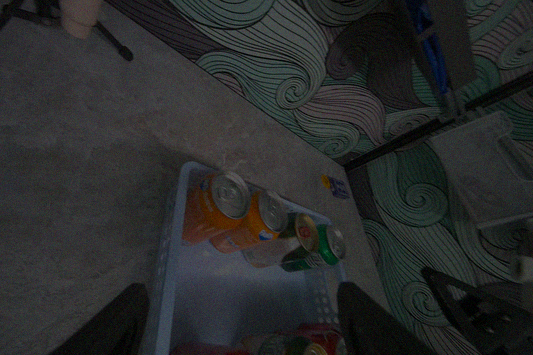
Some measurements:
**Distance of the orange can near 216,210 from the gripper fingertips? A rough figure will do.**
about 12 cm

